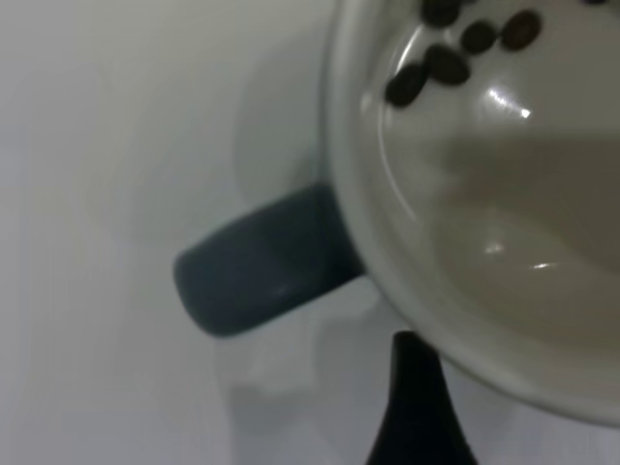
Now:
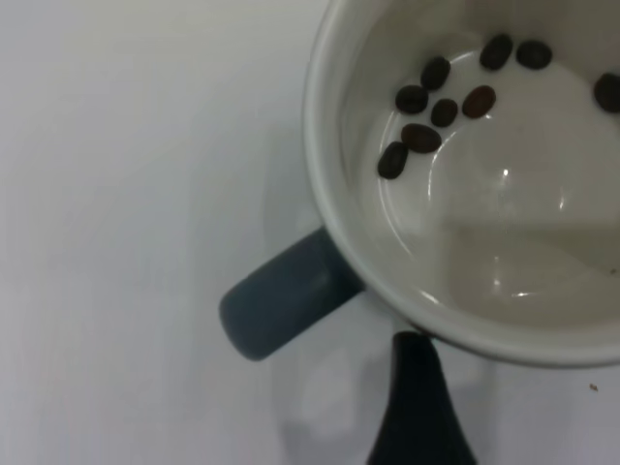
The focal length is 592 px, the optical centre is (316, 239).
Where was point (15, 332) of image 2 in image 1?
out of view
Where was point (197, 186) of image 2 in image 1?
out of view
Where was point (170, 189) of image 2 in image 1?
out of view
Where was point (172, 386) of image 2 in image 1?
out of view
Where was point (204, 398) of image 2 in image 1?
out of view
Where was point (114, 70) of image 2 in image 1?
out of view
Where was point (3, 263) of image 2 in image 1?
out of view
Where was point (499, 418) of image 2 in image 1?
out of view
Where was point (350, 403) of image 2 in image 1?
out of view
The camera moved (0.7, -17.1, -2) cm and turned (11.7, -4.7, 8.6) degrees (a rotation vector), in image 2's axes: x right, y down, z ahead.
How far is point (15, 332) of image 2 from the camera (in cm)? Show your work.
Same point in image 1: out of view, so can't triangulate
Estimated depth ≈ 22.9 cm
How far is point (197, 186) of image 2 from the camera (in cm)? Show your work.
Same point in image 1: out of view, so can't triangulate
Estimated depth ≈ 21.4 cm
